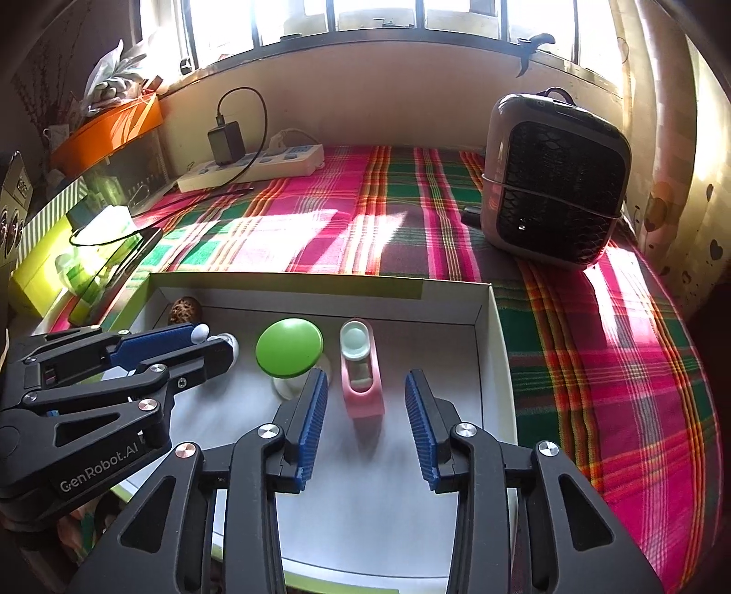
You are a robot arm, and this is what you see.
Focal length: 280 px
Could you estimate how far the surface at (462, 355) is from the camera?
15.2 cm
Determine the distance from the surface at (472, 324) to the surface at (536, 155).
12.5 cm
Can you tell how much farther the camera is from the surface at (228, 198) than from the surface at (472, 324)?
16.9 cm
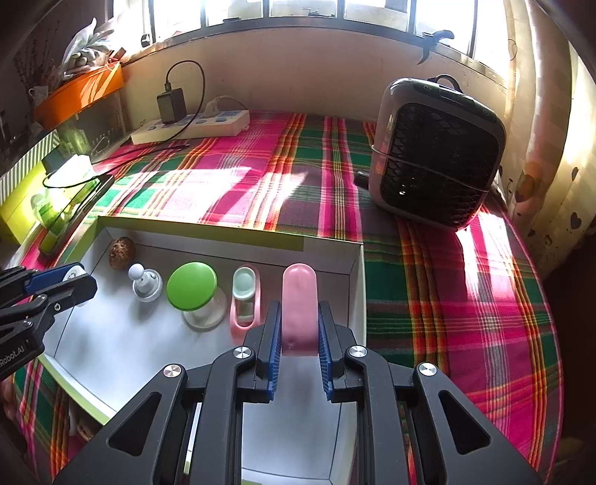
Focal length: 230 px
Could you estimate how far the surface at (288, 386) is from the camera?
11.7 cm
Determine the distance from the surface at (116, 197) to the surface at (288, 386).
31.1 cm
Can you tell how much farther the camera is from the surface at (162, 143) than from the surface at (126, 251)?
18.8 cm
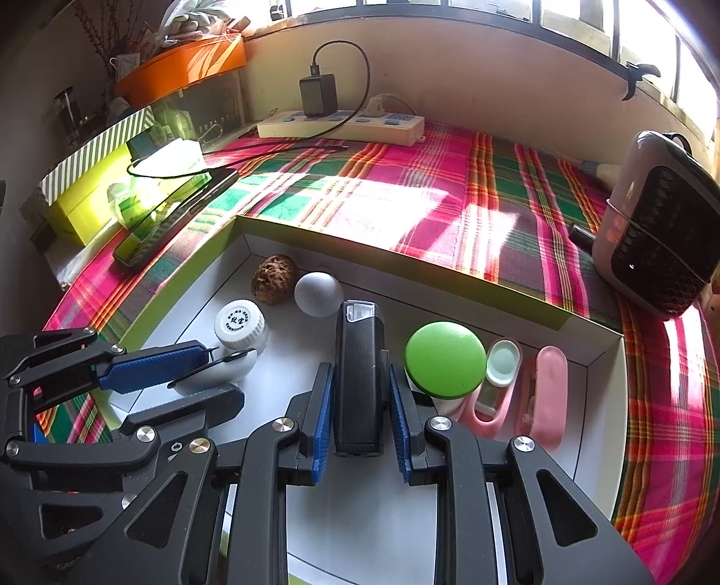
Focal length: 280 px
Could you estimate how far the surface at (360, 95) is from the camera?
37.9 cm
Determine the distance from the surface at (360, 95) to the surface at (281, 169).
24.4 cm
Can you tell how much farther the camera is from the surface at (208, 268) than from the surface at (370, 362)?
5.0 cm
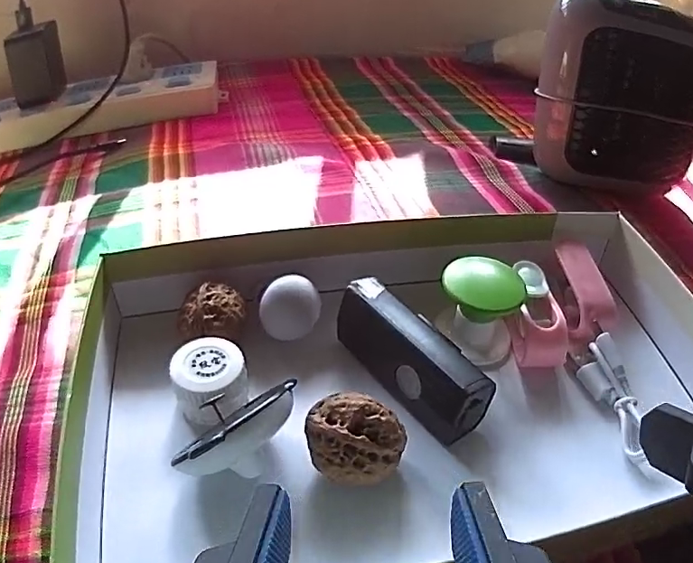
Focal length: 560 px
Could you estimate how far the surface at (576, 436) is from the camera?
19.1 cm
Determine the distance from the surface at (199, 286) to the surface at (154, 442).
7.2 cm
